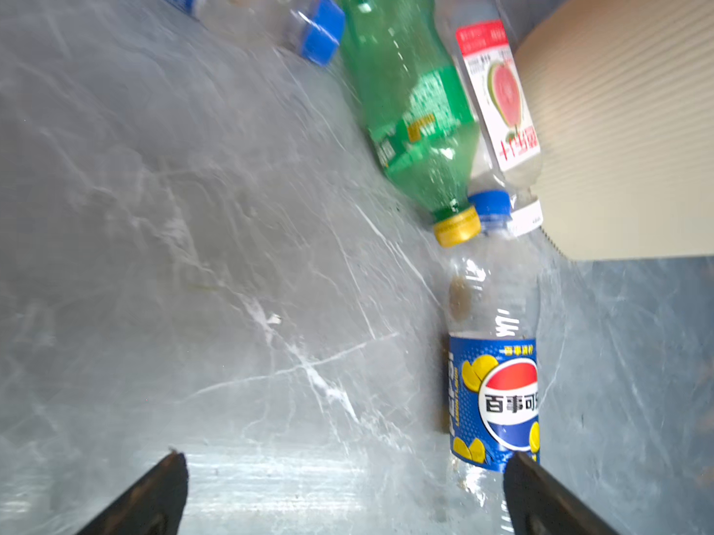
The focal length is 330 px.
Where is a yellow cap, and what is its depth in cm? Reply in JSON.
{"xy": [461, 227], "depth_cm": 21.2}
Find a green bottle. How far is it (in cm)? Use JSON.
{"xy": [422, 124], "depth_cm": 18.7}
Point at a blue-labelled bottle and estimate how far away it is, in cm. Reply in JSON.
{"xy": [499, 411], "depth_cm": 20.4}
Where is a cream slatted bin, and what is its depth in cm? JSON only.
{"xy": [674, 93], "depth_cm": 19.1}
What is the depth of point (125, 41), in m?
0.17
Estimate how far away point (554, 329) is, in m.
0.32
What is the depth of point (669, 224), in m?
0.24
